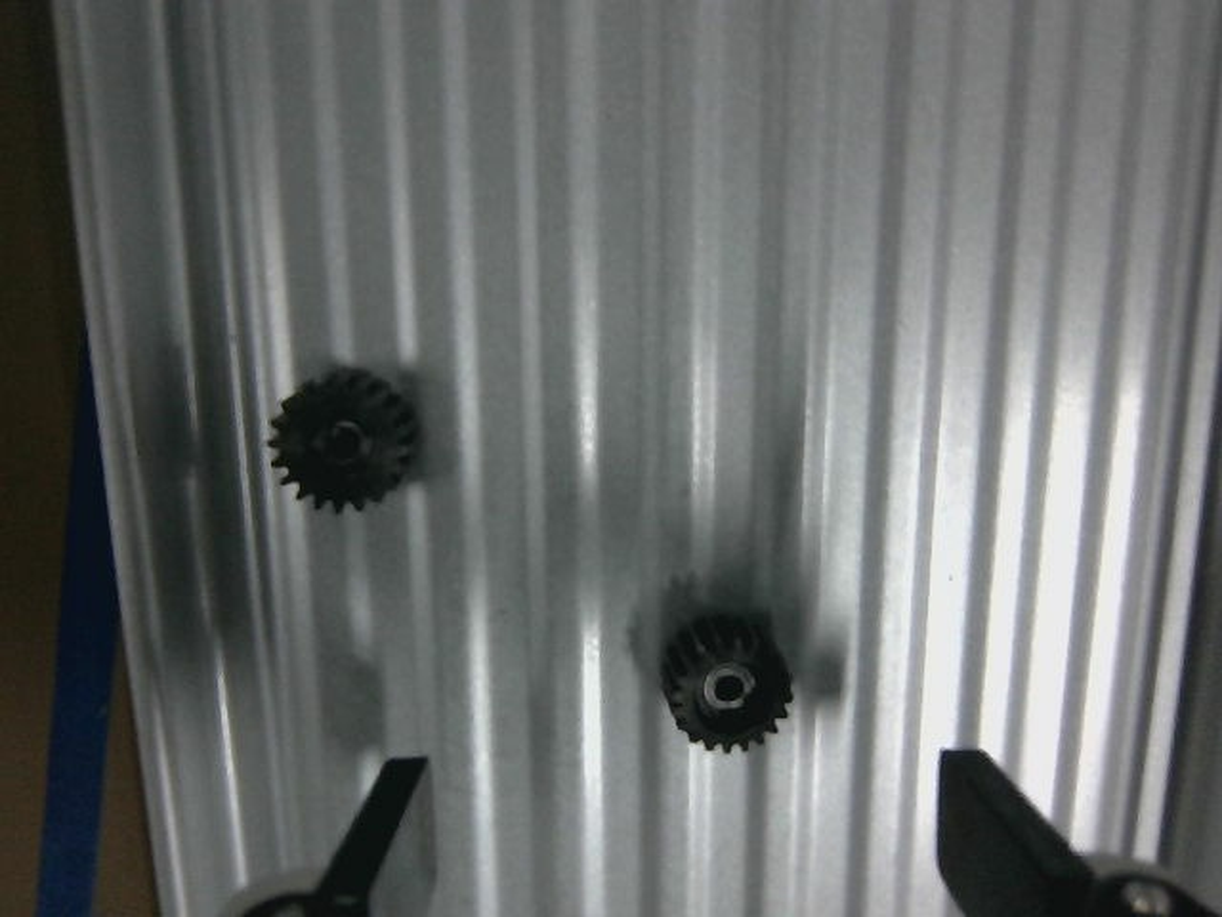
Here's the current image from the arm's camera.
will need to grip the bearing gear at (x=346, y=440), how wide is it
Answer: 2.1 centimetres.
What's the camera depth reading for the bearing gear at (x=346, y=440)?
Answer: 13.7 centimetres.
